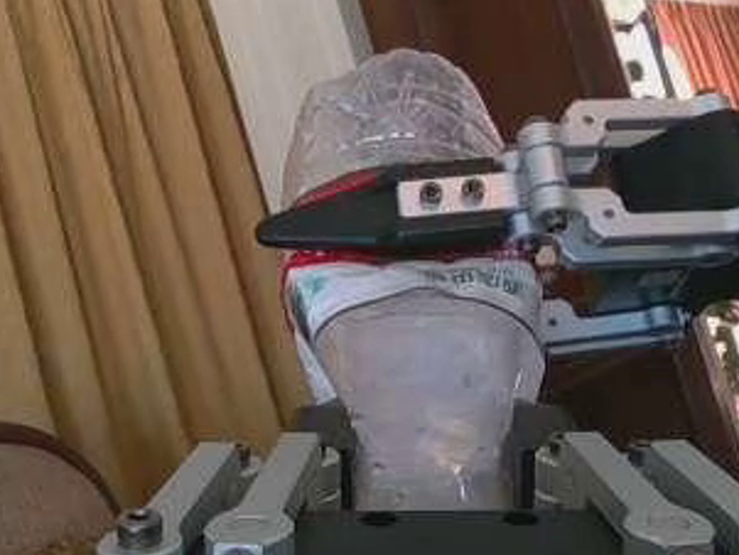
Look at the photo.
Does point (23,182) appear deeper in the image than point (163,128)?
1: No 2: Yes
1
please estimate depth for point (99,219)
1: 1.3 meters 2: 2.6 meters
2
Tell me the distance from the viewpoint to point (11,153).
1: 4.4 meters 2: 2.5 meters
2
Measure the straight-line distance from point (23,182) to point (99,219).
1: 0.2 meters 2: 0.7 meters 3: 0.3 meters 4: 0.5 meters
1
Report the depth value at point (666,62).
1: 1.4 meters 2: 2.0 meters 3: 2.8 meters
3
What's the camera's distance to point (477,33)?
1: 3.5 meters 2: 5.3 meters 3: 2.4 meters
3
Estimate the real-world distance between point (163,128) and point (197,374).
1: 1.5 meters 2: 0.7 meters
2
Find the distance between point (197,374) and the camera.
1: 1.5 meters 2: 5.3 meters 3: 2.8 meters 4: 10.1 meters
3
